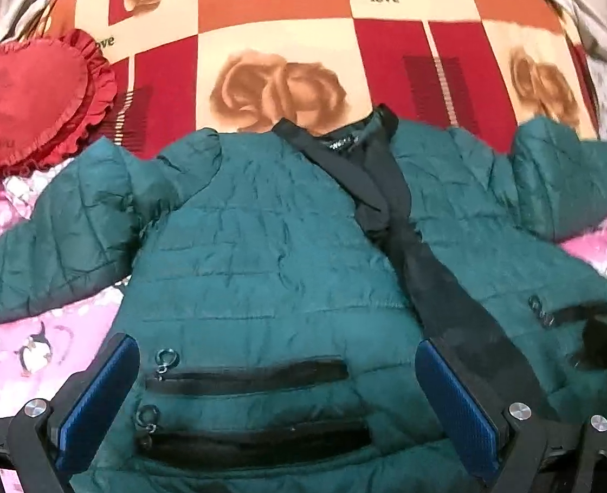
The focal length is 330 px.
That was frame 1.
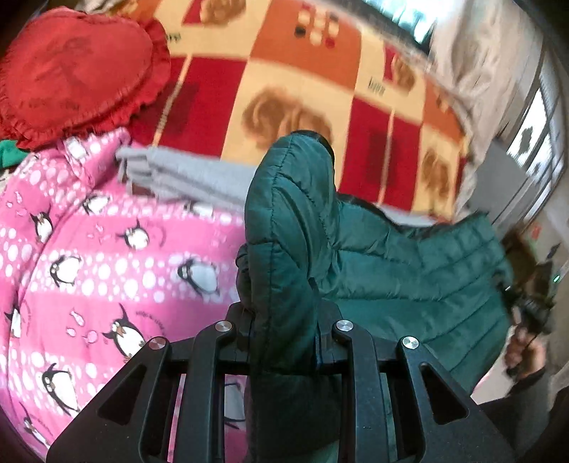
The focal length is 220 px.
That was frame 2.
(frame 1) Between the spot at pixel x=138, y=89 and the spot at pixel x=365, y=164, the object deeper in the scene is the spot at pixel x=138, y=89.
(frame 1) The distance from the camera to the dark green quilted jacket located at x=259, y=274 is twenty-four centimetres.
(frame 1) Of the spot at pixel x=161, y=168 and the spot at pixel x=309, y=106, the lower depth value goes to the spot at pixel x=161, y=168.
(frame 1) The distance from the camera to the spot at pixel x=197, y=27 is forty-six centimetres.
